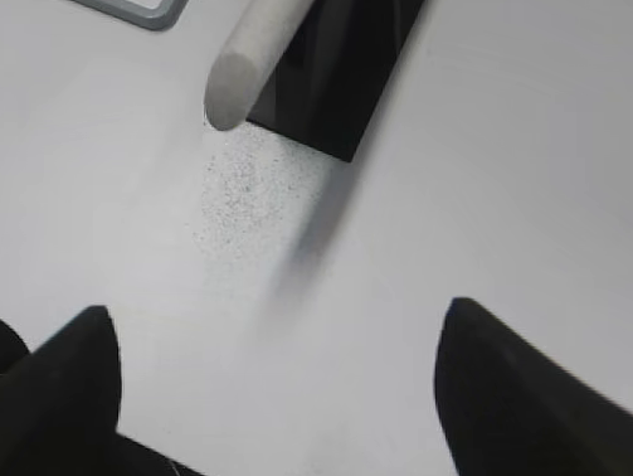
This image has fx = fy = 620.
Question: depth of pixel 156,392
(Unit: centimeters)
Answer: Its depth is about 31.5 centimeters.

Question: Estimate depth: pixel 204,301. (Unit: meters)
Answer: It's 0.330 meters away.

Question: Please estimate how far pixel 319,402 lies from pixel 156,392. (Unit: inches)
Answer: Just about 3.3 inches.

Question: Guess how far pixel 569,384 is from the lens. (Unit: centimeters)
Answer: It's roughly 9.0 centimeters from the lens.

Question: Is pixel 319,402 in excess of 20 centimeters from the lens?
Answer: Yes

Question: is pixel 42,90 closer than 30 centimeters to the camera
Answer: No

